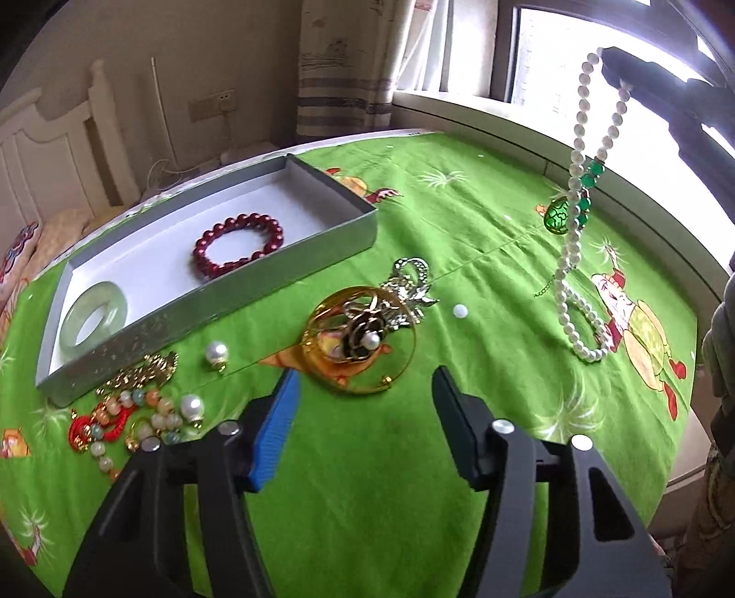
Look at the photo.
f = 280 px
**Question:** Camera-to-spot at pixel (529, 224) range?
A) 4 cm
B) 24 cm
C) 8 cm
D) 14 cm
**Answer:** B

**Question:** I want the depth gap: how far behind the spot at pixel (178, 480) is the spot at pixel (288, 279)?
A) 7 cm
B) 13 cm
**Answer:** B

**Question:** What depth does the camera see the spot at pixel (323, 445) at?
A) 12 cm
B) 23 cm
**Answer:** A

